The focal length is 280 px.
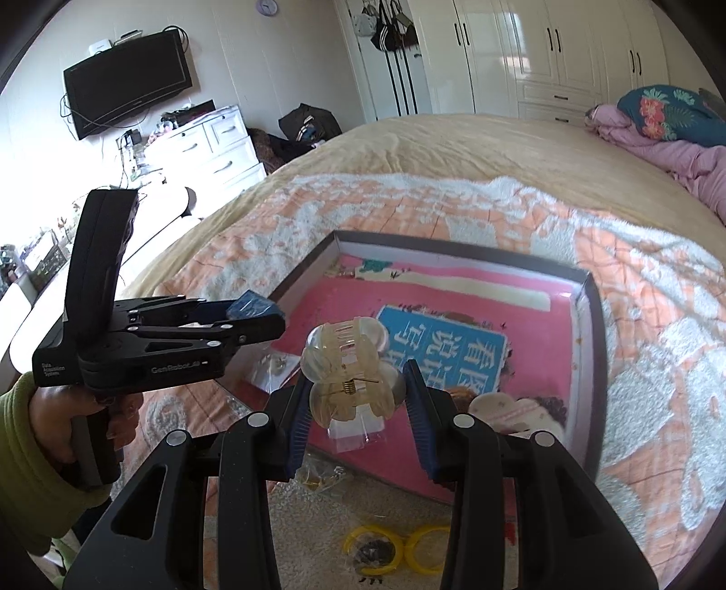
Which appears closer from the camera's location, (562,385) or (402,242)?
(562,385)

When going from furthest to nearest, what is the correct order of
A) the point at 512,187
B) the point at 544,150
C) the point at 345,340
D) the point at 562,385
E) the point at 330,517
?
the point at 544,150 > the point at 512,187 > the point at 562,385 > the point at 330,517 > the point at 345,340

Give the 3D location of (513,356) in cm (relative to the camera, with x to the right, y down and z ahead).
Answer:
(12.9, 4.8, 20.6)

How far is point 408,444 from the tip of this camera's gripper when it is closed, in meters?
0.09

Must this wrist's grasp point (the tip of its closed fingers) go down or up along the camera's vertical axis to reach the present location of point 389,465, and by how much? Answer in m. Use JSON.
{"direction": "down", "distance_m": 0.077}

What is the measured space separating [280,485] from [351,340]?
14.3cm

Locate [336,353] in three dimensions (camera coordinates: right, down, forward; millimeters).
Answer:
(-10, 22, 111)

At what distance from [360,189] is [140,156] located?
4.467 feet

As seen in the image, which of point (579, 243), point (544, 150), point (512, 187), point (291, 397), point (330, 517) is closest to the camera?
point (291, 397)

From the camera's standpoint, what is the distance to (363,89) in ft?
8.66

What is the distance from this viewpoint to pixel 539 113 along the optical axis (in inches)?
62.07

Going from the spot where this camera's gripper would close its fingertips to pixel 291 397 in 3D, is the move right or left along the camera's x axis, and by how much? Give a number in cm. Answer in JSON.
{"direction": "left", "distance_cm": 2.5}

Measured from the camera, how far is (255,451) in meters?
0.06

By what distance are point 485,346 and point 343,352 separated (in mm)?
156

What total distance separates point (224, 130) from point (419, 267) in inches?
59.87

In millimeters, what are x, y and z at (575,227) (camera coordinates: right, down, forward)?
(268, -89, 263)

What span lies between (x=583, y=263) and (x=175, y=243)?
0.81 m

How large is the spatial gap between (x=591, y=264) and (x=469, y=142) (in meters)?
0.65

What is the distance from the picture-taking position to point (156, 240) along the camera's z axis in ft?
3.31

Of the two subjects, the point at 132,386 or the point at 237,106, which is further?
the point at 237,106

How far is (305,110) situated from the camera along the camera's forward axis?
1876mm

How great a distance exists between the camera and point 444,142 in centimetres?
73.4

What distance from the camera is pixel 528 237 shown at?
313 millimetres

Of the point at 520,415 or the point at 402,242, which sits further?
the point at 402,242

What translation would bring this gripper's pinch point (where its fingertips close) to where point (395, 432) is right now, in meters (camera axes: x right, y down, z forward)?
(0.025, 0.060, 0.055)

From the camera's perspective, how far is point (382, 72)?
239.1cm

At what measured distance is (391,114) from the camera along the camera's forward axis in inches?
109.56
